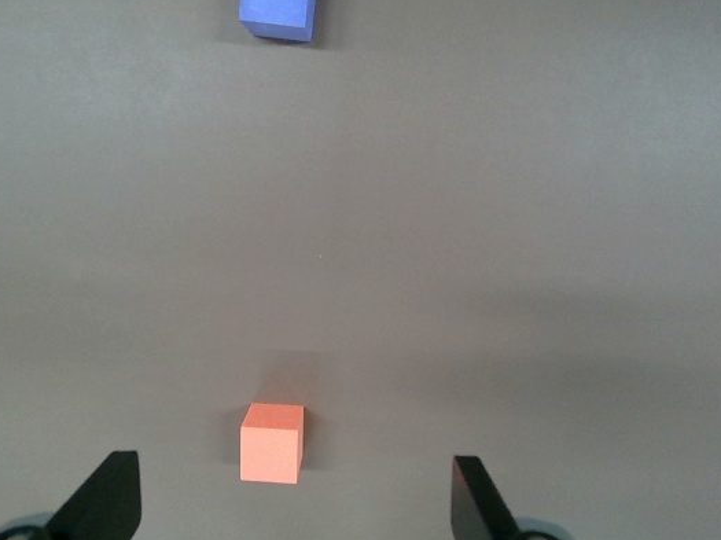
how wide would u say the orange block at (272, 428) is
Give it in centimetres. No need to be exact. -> About 7 centimetres.
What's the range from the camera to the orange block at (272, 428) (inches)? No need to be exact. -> Maybe 22 inches.
